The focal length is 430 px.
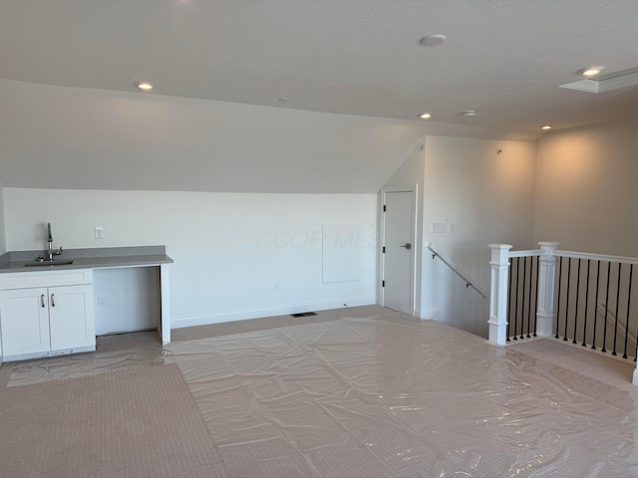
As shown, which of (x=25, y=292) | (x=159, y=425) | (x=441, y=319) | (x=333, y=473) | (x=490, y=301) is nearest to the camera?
(x=333, y=473)

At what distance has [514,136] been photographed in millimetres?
6070

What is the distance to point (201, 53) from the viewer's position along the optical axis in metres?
2.84

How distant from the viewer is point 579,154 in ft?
18.8

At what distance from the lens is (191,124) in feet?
14.1

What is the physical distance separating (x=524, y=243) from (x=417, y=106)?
11.0ft

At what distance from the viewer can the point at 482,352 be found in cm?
436

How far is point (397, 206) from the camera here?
5969mm

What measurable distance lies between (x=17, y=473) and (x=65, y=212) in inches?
116

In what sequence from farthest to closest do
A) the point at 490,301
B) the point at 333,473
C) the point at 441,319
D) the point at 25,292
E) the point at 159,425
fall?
the point at 441,319, the point at 490,301, the point at 25,292, the point at 159,425, the point at 333,473

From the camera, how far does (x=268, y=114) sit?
441cm

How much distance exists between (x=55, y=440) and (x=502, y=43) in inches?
148

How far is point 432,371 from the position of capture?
3842 millimetres

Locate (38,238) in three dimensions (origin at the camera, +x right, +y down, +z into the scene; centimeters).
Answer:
(-295, -1, 454)

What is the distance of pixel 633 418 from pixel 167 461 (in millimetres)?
3116

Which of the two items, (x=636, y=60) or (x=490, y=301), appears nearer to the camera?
(x=636, y=60)

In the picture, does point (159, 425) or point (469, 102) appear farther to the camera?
point (469, 102)

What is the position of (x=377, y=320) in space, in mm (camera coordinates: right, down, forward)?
(745, 1037, 5504)

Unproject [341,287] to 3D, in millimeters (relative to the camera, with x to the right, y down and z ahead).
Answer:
(322, 694, 6191)

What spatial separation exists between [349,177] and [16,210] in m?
3.81

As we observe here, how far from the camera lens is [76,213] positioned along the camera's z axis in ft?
15.3

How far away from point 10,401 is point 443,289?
4.74 m

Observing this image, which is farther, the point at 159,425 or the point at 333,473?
the point at 159,425
